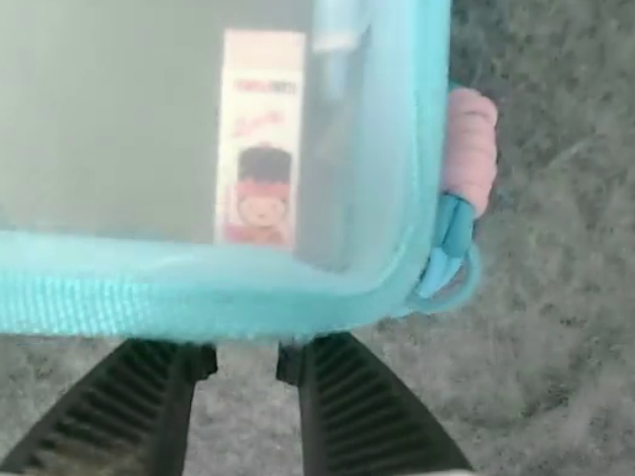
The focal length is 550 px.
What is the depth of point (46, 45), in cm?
16.6
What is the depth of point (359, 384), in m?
0.099
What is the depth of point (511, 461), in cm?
22.3
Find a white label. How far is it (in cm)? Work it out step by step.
Location: (263, 61)
Edge pixels: (220, 136), (299, 140)
Size in the image = sqrt((299 - 220)^2 + (140 - 136)^2) = 79 px
Actual size ≈ 2.4 cm
Depth = focal length * actual size / size in the image = 550 * 2.4 / 79 = 16.7 cm
